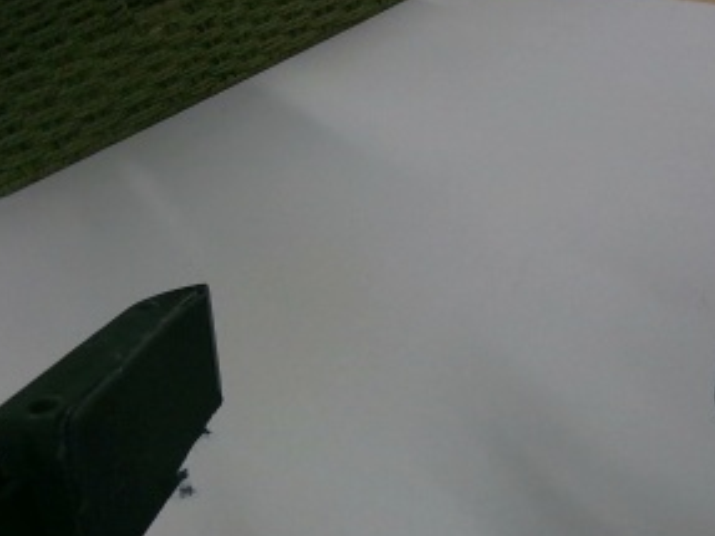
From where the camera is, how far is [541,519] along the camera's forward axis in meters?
0.15

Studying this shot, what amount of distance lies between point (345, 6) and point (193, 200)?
23.9cm

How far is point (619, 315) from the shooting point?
0.19 meters

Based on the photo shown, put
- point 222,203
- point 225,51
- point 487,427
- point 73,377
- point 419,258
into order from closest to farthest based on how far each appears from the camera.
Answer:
point 73,377
point 487,427
point 419,258
point 222,203
point 225,51

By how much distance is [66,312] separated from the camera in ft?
0.95

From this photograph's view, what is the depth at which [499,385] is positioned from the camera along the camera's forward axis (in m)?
0.19

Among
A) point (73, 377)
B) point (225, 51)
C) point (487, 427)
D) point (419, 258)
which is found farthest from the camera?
point (225, 51)

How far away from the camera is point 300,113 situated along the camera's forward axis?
0.38m

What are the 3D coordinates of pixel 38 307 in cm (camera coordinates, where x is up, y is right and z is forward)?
(-2.1, -16.3, 29.8)

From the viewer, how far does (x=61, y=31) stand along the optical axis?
0.38m

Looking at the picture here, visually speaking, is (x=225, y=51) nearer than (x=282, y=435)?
No

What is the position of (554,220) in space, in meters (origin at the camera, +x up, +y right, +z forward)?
(0.021, 0.089, 0.235)

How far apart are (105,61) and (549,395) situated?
0.37 m

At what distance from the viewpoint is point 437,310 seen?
0.22 metres

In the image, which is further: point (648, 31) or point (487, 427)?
point (648, 31)

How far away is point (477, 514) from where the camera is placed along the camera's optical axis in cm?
15.8

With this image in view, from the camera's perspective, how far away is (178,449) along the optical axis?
8.0 centimetres

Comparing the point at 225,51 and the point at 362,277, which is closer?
the point at 362,277

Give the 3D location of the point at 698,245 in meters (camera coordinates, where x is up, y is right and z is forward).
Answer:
(0.009, 0.136, 0.202)

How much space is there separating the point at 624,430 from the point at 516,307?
0.202 ft

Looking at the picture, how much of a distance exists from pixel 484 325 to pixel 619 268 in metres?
0.06

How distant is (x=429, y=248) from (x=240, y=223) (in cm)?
11.3

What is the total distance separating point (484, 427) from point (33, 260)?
0.928ft
